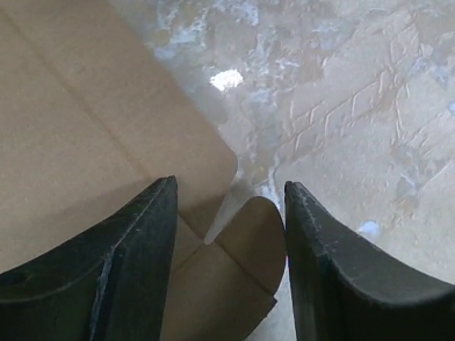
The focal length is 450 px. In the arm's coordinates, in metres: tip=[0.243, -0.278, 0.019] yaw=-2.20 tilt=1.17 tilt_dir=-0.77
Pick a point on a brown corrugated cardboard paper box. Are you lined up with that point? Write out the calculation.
Brown corrugated cardboard paper box: pixel (27, 113)
Where the gripper would land if lowered straight down: (220, 196)
Gap right in the picture ≈ -0.064 m
Gap up in the picture ≈ 0.024 m
Picture right, in the arm's axes = (cos(yaw), sin(yaw)) = (cos(-2.20), sin(-2.20)) = (-0.589, -0.808)
Picture up, in the arm's axes = (-sin(yaw), cos(yaw)) = (0.808, -0.589)
Move = gap right · picture right + gap up · picture up = -0.064 · (-0.589, -0.808) + 0.024 · (0.808, -0.589) = (0.057, 0.038) m
New position = tip + move = (0.243, -0.278) + (0.057, 0.038) = (0.300, -0.240) m
Length of the move = √(0.057² + 0.038²) = 0.069 m
Lined up (within 0.02 m)? 0.069 ≥ 0.02, so no
